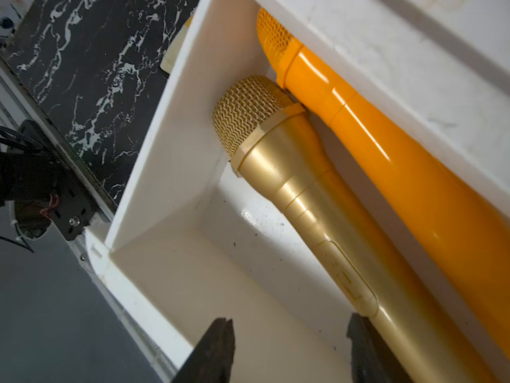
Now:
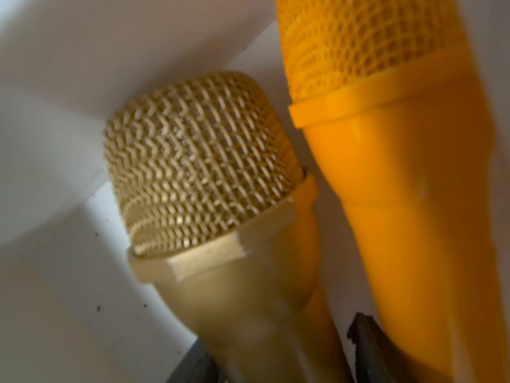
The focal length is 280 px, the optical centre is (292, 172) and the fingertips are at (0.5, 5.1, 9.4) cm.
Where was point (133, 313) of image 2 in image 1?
[252, 242]
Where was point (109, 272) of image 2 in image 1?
[233, 221]
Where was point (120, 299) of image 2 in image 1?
[242, 235]
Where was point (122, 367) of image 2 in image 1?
[252, 278]
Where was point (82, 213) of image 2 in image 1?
[216, 192]
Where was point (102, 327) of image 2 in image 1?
[237, 255]
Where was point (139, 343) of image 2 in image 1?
[257, 260]
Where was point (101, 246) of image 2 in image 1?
[228, 208]
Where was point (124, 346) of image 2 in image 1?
[250, 264]
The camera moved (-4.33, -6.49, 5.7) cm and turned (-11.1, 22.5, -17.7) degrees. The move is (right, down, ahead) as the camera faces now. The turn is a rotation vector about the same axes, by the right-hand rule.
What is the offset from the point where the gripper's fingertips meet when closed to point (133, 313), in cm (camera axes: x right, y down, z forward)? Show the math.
Same point in image 1: (252, 242)
Lens distortion: small
With the camera's turn undone = (252, 242) rotated by (11.1, -22.5, 17.7) degrees = (116, 157)
Parallax in y = 157 - 313 = -156 px
Pixels from centre = 157 - 172 = -15 px
Depth = (focal length · move down - pixels from centre · move ahead) / parallax = (280 · (-6.49) - (-15) · 5.7) / (-156) = (-1817.2 - (-85.5)) / (-156) = -1731.7 / (-156) = 11.1 cm
Right of the camera ≈ -6.3 cm
Down from the camera ≈ 5.2 cm
Offset = (right, down, depth) - fingertips = (-6.3, 5.2, 11.1) - (0.5, 5.1, 9.4) = (-6.8, 0.1, 1.7) cm
Is that point where the fingertips would close? no
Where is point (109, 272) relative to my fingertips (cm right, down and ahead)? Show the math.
Same point in image 1: (233, 221)
Lens distortion: small
With the camera's turn undone = (233, 221) rotated by (11.1, -22.5, 17.7) degrees = (97, 127)
Parallax in y = 127 - 272 = -145 px
Pixels from centre = 127 - 172 = -45 px
Depth = (focal length · move down - pixels from centre · move ahead) / parallax = (280 · (-6.49) - (-45) · 5.7) / (-145) = (-1817.2 - (-256.5)) / (-145) = -1560.7 / (-145) = 10.8 cm
Right of the camera ≈ -7.1 cm
Down from the camera ≈ 3.6 cm
Offset = (right, down, depth) - fingertips = (-7.1, 3.6, 10.8) - (0.5, 5.1, 9.4) = (-7.6, -1.5, 1.4) cm
Is that point where the fingertips would close? no
